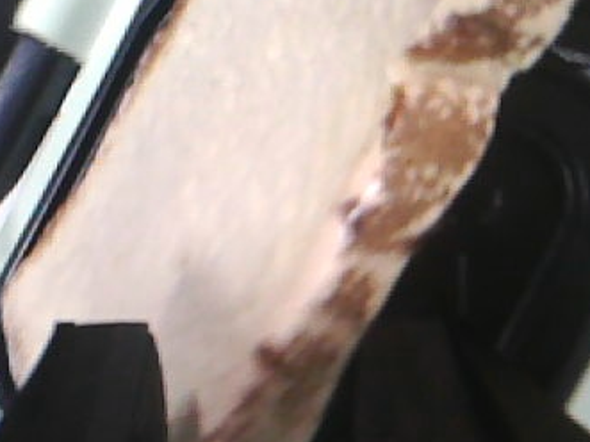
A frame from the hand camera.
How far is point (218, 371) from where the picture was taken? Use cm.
12.0 cm.

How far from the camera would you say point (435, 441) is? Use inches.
Roughly 3.6 in.

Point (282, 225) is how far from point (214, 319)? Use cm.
About 1.9 cm.

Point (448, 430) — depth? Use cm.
About 9.3 cm from the camera.

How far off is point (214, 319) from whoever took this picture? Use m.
Roughly 0.126 m from the viewpoint.

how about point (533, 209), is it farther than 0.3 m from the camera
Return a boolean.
false

